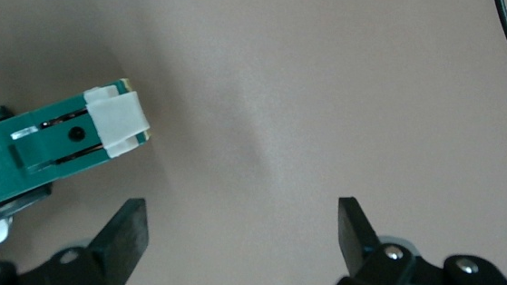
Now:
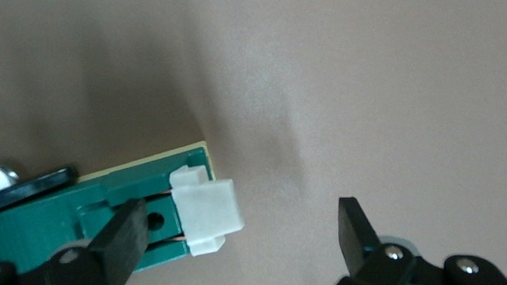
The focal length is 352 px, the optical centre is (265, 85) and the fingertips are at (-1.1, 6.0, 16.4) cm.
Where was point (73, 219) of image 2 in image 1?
[7, 142]
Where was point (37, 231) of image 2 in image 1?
out of view
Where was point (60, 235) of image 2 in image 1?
out of view
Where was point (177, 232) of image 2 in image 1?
[97, 142]
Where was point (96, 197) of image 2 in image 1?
[26, 122]
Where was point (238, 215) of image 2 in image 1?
[143, 118]
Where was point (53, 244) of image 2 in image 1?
out of view
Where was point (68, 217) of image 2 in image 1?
[3, 141]
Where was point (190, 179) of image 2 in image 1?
[101, 94]
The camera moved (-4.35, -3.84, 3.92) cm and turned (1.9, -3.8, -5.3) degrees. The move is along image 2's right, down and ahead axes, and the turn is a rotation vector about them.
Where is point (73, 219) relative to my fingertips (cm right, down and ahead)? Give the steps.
Match in image 1: (7, 142)
Lens distortion: small
Without the rotation = (7, 142) rotated by (-1.9, 3.8, 5.3) degrees = (36, 129)
Parallax in y = 129 - 219 = -90 px
Pixels from centre = 129 - 85 = 44 px
Depth = (focal length * move down - pixels from centre * move ahead) / parallax = (352 * (-3.84) - 44 * 3.92) / (-90) = (-1351.68 - 172.48) / (-90) = -1524.16 / (-90) = 16.9 cm
Right of the camera = (x - centre x) * depth / focal length = (73 - 265) * 16.9 / 352 = -9.2 cm
Down from the camera = (y - centre y) * depth / focal length = (219 - 85) * 16.9 / 352 = 6.4 cm
From the fingertips = (right, down, depth) - fingertips = (-9.2, 6.4, 16.9) - (-1.1, 6.0, 16.4) = (-8.1, 0.4, 0.5) cm
Between the fingers? no
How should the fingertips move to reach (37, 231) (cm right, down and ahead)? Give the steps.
Match in image 1: out of view, so can't triangulate
Estimated depth ~ 16.7 cm
Right of the camera = (x - centre x) * depth / focal length = (37 - 265) * 16.7 / 352 = -10.8 cm
Down from the camera = (y - centre y) * depth / focal length = (231 - 85) * 16.7 / 352 = 6.9 cm
From the fingertips = (right, down, depth) - fingertips = (-10.8, 6.9, 16.7) - (-1.1, 6.0, 16.4) = (-9.7, 0.9, 0.3) cm
Between the fingers? no
